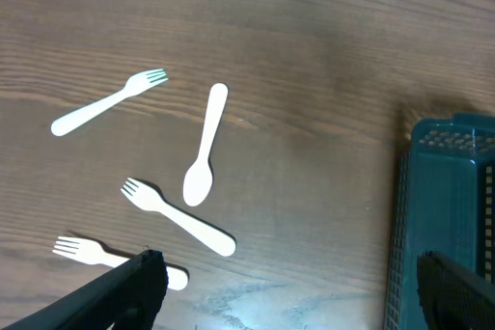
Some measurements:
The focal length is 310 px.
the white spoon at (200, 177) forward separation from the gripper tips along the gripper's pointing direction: 268 mm.
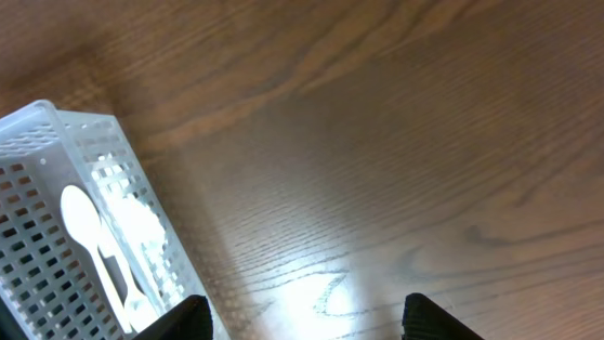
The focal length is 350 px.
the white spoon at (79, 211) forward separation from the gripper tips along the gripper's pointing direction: 241 mm.
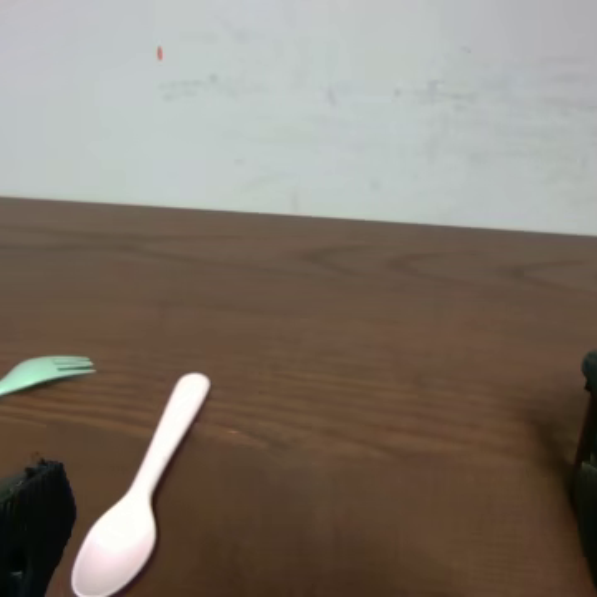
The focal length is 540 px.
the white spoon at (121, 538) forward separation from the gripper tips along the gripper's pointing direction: 114 mm.
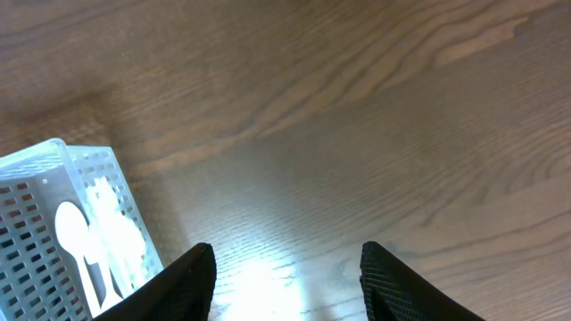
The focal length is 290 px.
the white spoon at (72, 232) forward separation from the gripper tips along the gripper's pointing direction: 205 mm.
